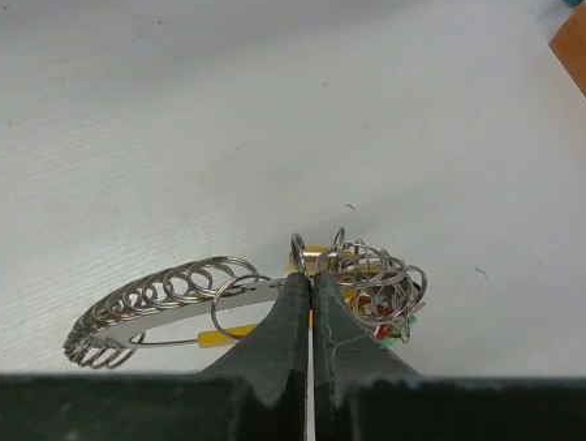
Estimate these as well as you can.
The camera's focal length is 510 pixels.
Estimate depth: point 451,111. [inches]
14.1 inches.
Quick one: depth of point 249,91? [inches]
13.9 inches.
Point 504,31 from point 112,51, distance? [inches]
11.4 inches.
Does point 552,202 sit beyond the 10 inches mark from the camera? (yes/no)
Yes.
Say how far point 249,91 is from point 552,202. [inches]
8.7 inches.
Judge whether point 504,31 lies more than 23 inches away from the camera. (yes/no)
No.
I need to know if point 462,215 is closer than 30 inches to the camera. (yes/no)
Yes.
